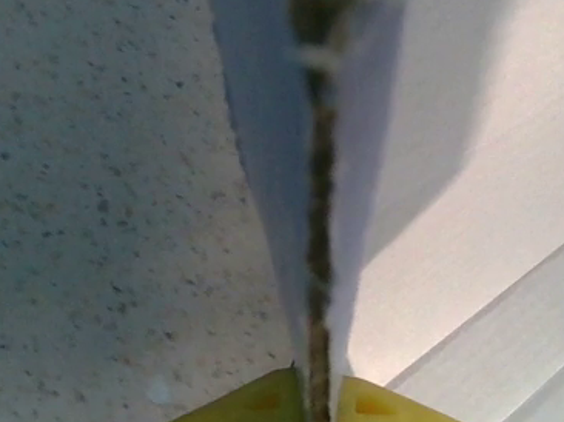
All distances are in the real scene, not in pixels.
Between pixel column 0, row 31 and pixel column 120, row 137, what's the distance? Answer: Approximately 6.3cm.
In three-dimensional space, how far apart are pixel column 182, row 334 and pixel column 93, row 381? Answer: Approximately 3.4cm.
camera to pixel column 0, row 31 distance pls Answer: Approximately 23.8cm.
Tell me the distance from the viewpoint to pixel column 219, row 296. Answer: Approximately 23.2cm.
i need the depth for pixel column 93, row 381 Answer: Approximately 20.8cm.
Would you say pixel column 120, row 137 lies more than 50cm from where the camera is? Answer: No.
How far does pixel column 102, row 250 lie from the point of view of this shot? Answer: Approximately 22.3cm.
What's the length of the vector from pixel column 235, row 367 to pixel column 219, row 296? Answer: Approximately 2.7cm.
